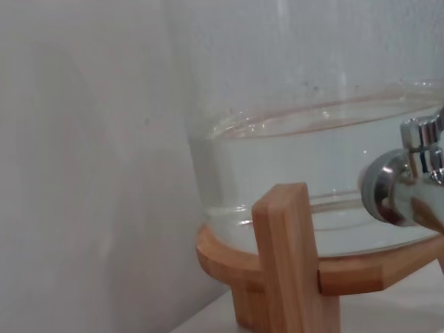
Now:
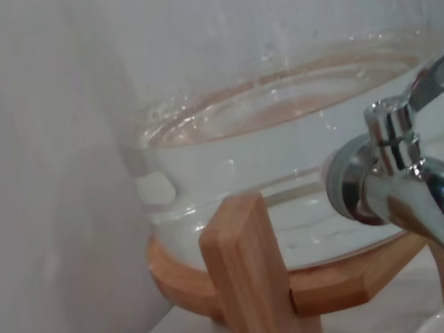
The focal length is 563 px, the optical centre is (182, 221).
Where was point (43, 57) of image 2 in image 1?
[129, 66]
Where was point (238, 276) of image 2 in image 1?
[279, 243]
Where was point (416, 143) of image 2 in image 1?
[439, 154]
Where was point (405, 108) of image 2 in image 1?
[433, 124]
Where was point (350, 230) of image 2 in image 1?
[376, 230]
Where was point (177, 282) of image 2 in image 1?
[221, 259]
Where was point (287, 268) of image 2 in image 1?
[318, 254]
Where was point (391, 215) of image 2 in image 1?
[413, 214]
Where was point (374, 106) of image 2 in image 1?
[409, 121]
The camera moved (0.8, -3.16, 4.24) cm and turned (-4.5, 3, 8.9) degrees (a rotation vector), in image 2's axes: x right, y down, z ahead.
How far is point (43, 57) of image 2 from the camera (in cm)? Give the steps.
In image 1: (129, 66)
Lens distortion: small
Without the rotation = (129, 66) rotated by (4.5, -3, -8.9) degrees = (70, 29)
Shift in y = 29 - 57 = -28 px
Pixels from centre = 29 - 221 = -192 px
Depth = (focal length · move down - pixels from centre · move ahead) / shift = (563 · (-3.16) - (-192) · 4.24) / (-28) = (-1779.08 - (-814.08)) / (-28) = -965 / (-28) = 34.5 cm
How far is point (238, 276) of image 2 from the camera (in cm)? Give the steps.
In image 1: (279, 243)
Lens distortion: small
Without the rotation = (279, 243) rotated by (4.5, -3, -8.9) degrees = (248, 186)
Shift in y = 186 - 276 = -90 px
Pixels from centre = 186 - 221 = -35 px
Depth = (focal length · move down - pixels from centre · move ahead) / shift = (563 · (-3.16) - (-35) · 4.24) / (-90) = (-1779.08 - (-148.4)) / (-90) = -1630.68 / (-90) = 18.1 cm
